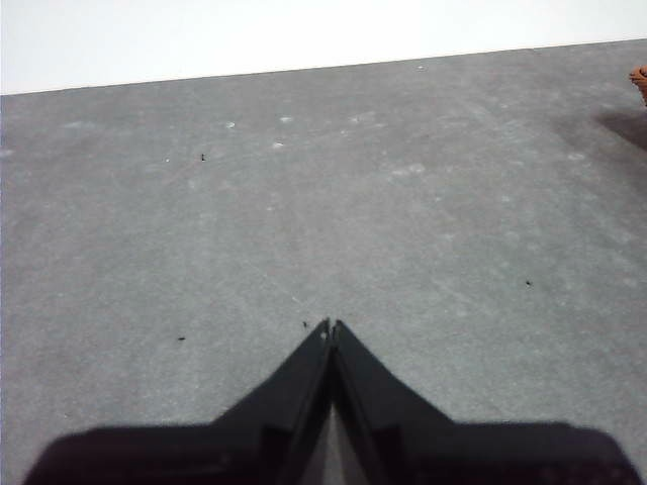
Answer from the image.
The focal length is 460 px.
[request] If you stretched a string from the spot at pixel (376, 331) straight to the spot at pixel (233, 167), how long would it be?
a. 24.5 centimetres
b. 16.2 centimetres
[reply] a
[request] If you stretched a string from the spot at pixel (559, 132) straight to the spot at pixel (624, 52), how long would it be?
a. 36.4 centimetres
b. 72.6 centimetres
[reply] a
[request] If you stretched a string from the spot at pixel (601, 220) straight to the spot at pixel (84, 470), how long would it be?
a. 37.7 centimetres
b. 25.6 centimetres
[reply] a
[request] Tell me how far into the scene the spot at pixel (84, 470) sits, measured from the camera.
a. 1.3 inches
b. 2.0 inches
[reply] b
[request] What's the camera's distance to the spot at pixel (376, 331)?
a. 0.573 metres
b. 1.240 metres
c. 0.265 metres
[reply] c
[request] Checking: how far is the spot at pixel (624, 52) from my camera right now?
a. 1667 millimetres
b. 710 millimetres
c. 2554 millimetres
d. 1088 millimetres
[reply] b
